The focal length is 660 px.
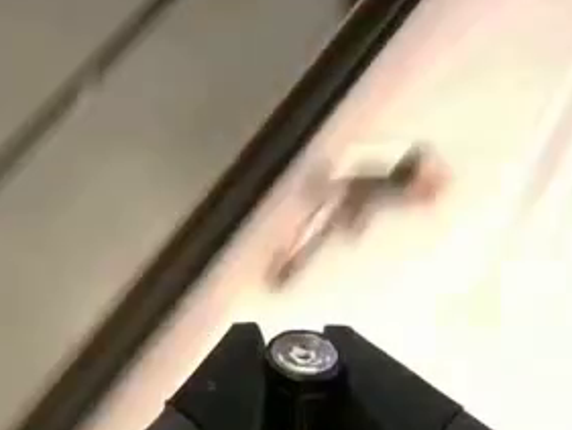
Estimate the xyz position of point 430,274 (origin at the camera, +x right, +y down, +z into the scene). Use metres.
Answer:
(0.064, 0.027, 0.306)

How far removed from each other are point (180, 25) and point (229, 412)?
1.940 meters

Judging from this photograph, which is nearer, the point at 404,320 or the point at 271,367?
the point at 271,367

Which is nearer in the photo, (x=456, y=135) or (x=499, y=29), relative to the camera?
(x=456, y=135)

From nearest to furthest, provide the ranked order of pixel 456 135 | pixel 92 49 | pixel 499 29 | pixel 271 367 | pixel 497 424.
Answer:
pixel 271 367
pixel 497 424
pixel 456 135
pixel 499 29
pixel 92 49

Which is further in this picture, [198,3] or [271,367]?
[198,3]

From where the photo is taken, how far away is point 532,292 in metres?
0.292

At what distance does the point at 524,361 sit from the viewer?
27.5 centimetres

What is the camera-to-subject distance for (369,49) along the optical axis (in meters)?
0.392

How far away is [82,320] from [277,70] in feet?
2.591

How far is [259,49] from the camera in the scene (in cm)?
175.4

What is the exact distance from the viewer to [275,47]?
174.4 cm

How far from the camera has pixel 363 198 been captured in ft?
1.105

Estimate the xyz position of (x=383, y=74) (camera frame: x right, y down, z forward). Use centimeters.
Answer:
(5.4, -8.0, 38.8)

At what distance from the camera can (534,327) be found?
0.928 ft

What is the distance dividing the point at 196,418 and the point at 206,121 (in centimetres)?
159.7

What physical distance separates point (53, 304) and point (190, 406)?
141.9cm

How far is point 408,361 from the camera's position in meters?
0.283

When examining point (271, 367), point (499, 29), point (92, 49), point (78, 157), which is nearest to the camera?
point (271, 367)

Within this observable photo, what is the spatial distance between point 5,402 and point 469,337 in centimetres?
121.8

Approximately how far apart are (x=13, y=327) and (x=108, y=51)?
0.902 m

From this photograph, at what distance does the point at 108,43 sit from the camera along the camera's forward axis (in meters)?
1.932

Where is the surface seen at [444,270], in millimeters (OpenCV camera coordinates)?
(70, 25, 306)
